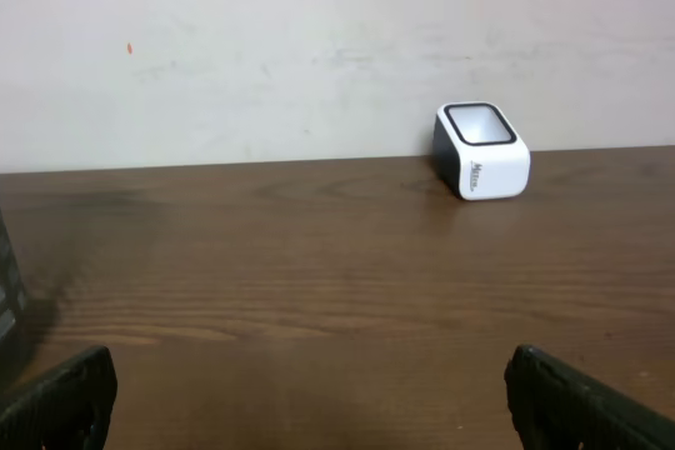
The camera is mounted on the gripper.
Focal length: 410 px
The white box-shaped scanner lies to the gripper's right.
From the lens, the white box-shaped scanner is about 19 inches away.
